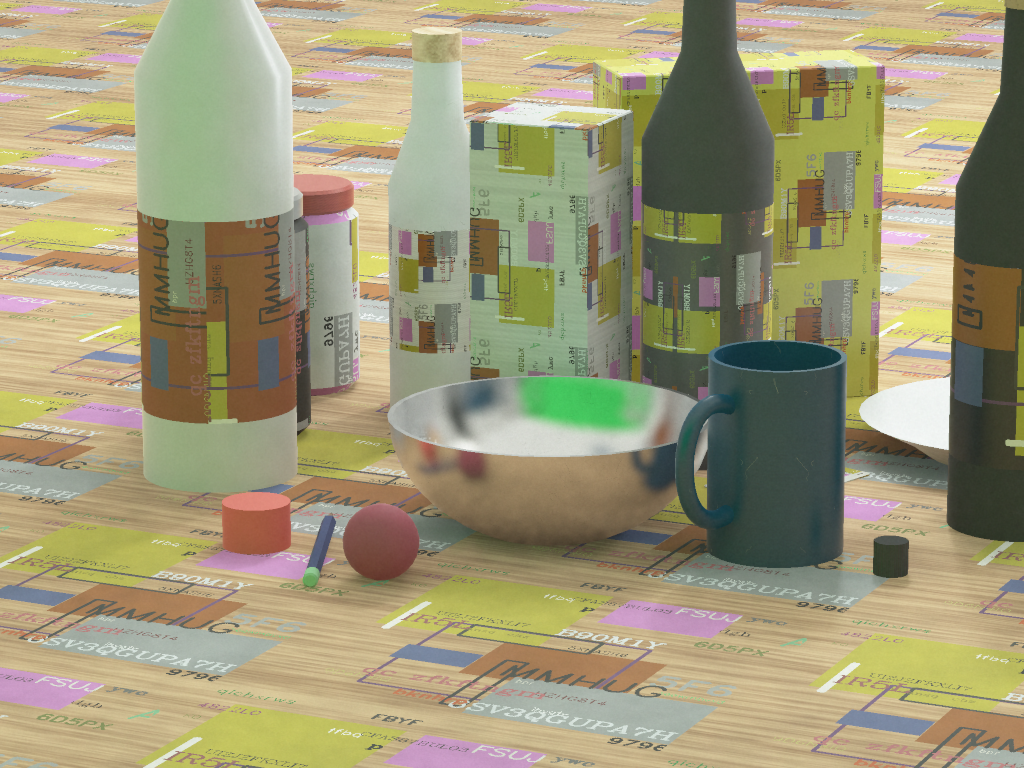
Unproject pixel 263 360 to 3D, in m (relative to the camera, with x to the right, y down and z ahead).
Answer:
(-0.139, -0.013, 2.179)

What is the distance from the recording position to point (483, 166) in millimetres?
2194

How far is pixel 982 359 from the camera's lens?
6.807 ft

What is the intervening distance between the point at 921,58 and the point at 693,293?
4.933 ft

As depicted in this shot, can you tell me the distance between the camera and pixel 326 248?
237.7 cm

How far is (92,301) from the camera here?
2660 mm

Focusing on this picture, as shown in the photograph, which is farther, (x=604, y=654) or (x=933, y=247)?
(x=933, y=247)

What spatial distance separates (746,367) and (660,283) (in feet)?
0.48

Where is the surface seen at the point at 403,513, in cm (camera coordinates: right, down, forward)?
(-5.6, 6.7, 201.4)

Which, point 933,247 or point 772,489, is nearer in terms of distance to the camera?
point 772,489

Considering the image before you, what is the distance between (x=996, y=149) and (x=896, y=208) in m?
0.91

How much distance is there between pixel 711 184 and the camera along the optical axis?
7.191 feet

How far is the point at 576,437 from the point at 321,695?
0.39 m

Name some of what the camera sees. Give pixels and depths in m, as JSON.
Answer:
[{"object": "cap", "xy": [890, 556], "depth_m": 2.023}, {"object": "ball", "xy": [381, 542], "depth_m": 2.000}]

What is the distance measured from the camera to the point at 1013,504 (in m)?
2.08

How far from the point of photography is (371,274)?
274.3 centimetres

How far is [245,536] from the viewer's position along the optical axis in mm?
2066

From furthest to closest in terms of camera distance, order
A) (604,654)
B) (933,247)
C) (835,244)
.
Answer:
(933,247) → (835,244) → (604,654)
